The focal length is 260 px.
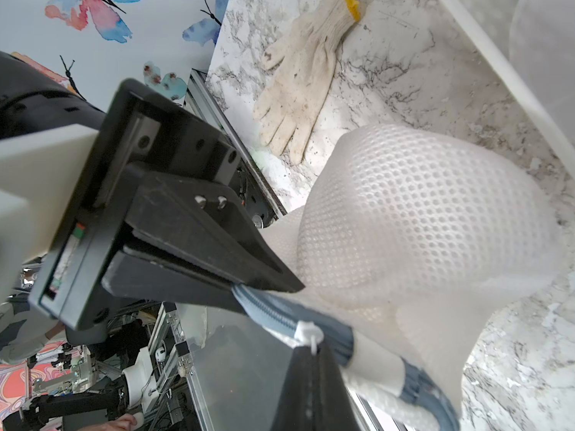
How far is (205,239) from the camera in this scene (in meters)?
0.097

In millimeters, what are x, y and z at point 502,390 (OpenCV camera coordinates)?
(180, 136, 201)

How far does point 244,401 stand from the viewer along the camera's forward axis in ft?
1.619

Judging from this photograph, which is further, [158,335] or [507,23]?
[158,335]

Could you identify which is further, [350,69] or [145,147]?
[350,69]

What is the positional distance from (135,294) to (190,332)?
2.101 ft

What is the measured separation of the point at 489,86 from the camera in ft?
0.648

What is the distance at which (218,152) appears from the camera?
135 millimetres

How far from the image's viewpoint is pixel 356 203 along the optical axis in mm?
126

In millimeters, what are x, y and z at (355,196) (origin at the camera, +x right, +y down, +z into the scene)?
(34, -9, 127)

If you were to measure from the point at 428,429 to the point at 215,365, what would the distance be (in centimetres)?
57.0

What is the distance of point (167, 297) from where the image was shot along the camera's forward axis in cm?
10.4

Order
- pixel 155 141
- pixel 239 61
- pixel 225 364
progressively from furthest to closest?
pixel 225 364 → pixel 239 61 → pixel 155 141

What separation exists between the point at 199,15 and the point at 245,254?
23.93 inches

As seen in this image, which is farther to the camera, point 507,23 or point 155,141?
point 507,23

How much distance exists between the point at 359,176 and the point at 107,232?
0.356 feet

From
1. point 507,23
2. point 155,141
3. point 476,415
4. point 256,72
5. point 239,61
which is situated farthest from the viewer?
point 239,61

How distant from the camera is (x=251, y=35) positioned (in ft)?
1.405

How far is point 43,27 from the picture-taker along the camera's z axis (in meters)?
0.451

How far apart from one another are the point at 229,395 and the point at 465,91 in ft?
1.999

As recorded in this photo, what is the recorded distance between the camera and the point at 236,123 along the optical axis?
1.554 ft

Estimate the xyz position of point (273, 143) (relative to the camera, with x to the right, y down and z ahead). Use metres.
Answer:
(-0.019, -0.102, 0.395)

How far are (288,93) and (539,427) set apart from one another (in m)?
0.407
